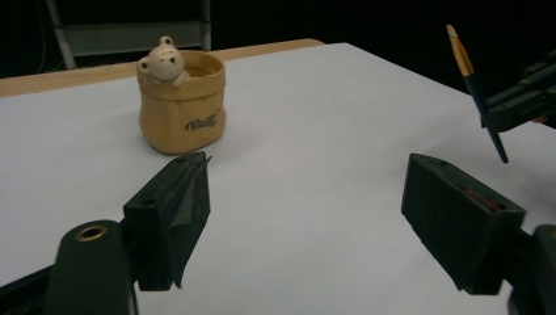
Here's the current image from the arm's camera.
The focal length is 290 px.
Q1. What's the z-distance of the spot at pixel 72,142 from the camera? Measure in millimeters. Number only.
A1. 273

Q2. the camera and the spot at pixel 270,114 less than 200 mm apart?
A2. no

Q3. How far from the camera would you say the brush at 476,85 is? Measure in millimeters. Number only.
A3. 227

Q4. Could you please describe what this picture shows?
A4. A tan pot decorated with a small bear figure stands on a white surface, while a dark gripper on the right holds a brush and another gripper's jaws are open in the foreground.

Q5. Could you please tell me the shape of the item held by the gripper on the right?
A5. Long, thin and straight

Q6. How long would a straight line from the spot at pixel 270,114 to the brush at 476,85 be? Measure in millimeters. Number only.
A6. 220

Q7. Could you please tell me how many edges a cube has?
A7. A cube has 12 edges.

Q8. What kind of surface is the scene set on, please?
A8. It is set on a flat table with a white top or covering.

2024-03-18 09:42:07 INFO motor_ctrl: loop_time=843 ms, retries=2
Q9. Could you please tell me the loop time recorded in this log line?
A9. 843 ms

